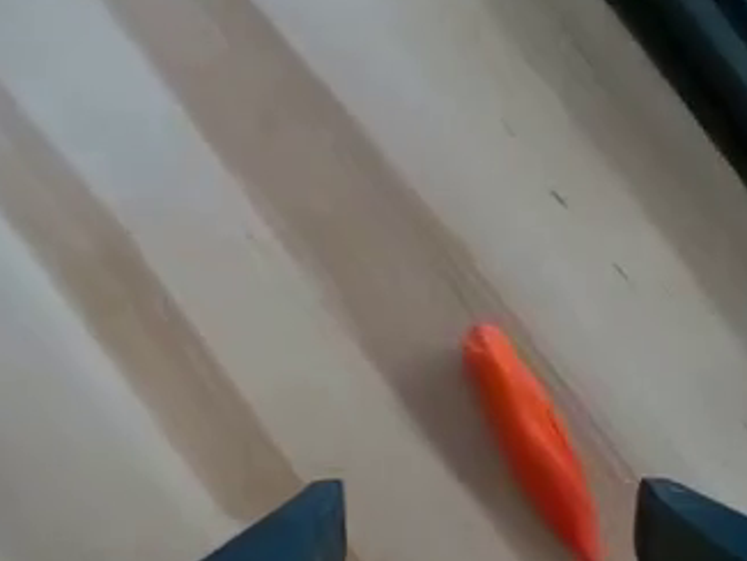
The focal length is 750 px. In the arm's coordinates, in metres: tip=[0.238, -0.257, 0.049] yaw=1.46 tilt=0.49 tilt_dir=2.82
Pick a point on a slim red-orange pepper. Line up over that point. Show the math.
Slim red-orange pepper: pixel (525, 424)
Where the gripper would land: (455, 497)
Gap right in the picture ≈ 0.013 m
Gap up in the picture ≈ 0.016 m
Picture right, in the arm's axes = (cos(yaw), sin(yaw)) = (cos(1.46), sin(1.46)) = (0.111, 0.994)
Picture up, in the arm's axes = (-sin(yaw), cos(yaw)) = (-0.994, 0.111)
Move = gap right × picture right + gap up × picture up = 0.013 × (0.111, 0.994) + 0.016 × (-0.994, 0.111) = (-0.014, 0.015) m
Target = tip + move = (0.238, -0.257) + (-0.014, 0.015) = (0.224, -0.242) m
Distance to move = √((-0.014)² + 0.015²) = 0.021 m
Already lined up (within 0.02 m)? 0.021 ≥ 0.02, so no
